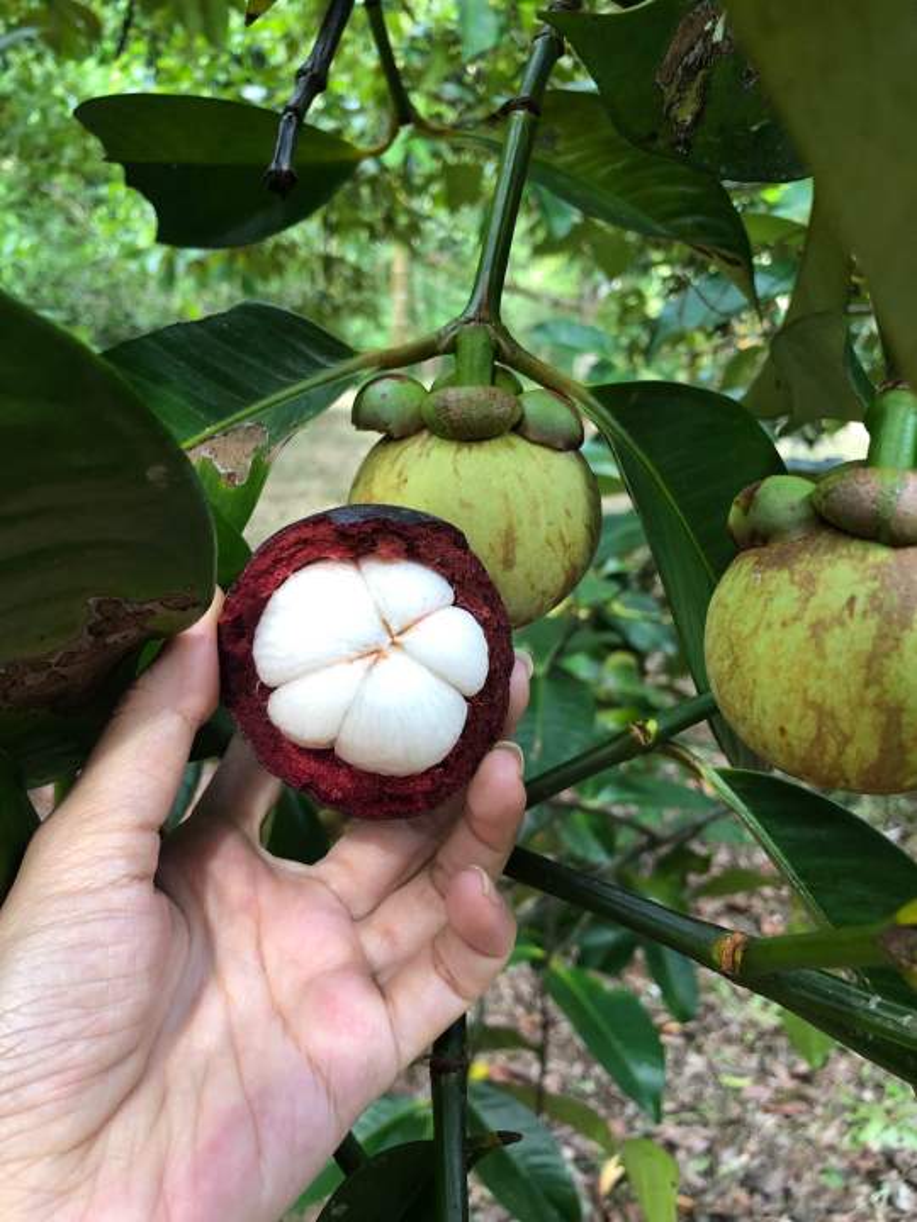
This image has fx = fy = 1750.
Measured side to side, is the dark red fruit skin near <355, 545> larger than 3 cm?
yep
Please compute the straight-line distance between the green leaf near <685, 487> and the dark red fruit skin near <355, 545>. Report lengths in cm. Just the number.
8.5
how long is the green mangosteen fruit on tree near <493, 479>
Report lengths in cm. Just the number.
6.2
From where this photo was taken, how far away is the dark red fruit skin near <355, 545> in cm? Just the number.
37.4
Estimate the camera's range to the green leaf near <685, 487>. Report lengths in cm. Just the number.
41.2
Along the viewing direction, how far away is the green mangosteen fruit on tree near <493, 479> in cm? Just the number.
38.6
